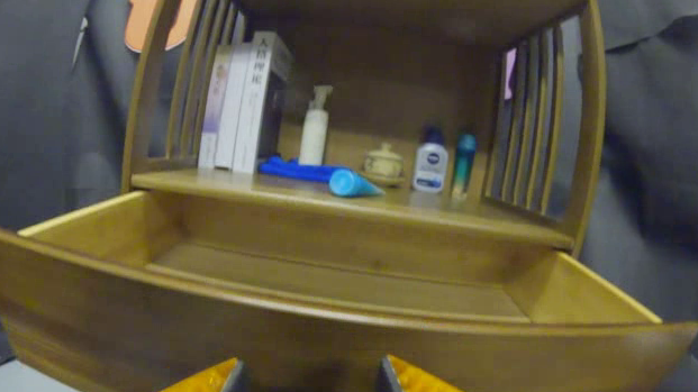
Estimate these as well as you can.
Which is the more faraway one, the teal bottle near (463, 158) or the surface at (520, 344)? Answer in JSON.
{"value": "teal bottle near (463, 158)"}
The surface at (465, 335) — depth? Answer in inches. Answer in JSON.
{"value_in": 5}
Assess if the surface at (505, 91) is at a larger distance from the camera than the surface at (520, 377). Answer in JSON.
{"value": true}
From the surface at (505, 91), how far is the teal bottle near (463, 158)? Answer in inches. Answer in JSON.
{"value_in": 7}
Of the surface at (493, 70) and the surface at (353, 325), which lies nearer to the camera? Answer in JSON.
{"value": "surface at (353, 325)"}
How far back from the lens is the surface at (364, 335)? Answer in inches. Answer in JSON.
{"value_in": 5}
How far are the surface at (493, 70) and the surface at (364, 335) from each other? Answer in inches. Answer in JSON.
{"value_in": 24}
